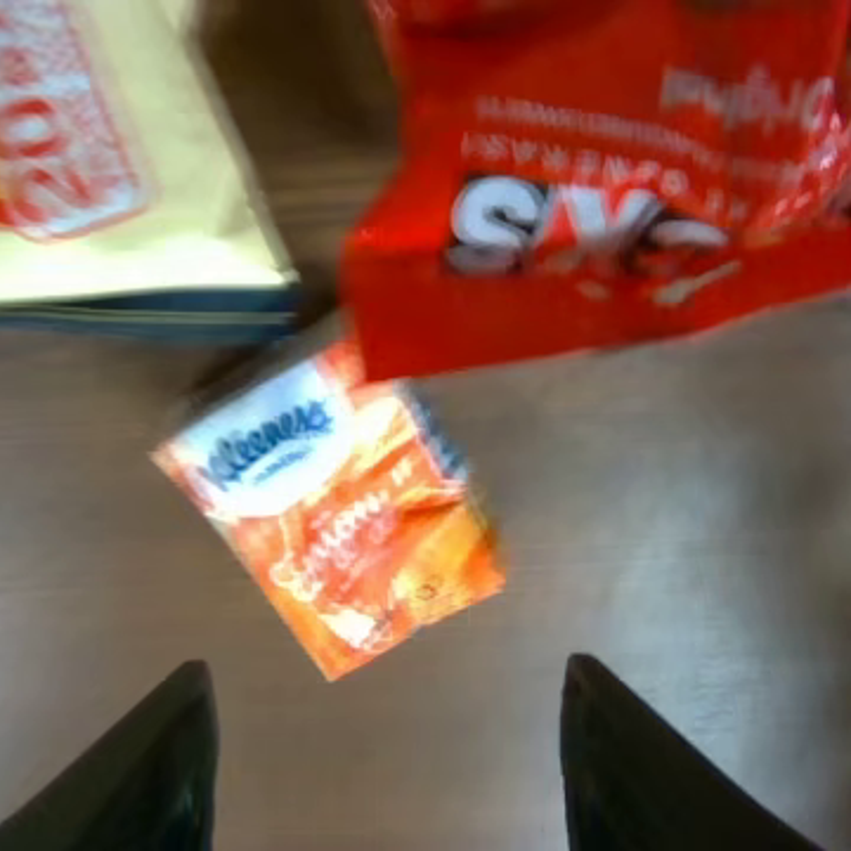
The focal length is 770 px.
1. Could you tell me the width of the orange packet?
The orange packet: about 52 mm.
2. Which sits further from the lens, the cream snack bag at (48, 192) or the orange packet?
The orange packet sits farther back.
